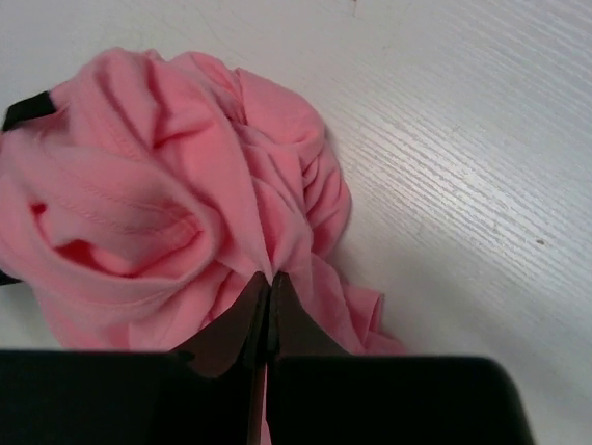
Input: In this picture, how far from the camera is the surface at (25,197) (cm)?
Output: About 14.9 cm.
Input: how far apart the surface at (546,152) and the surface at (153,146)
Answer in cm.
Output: About 16.8 cm.
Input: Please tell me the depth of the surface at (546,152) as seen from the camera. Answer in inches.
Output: About 7.2 in.
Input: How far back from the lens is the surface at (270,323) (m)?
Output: About 0.097 m.
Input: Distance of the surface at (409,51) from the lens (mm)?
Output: About 205 mm.
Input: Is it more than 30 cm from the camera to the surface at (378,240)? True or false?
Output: False.
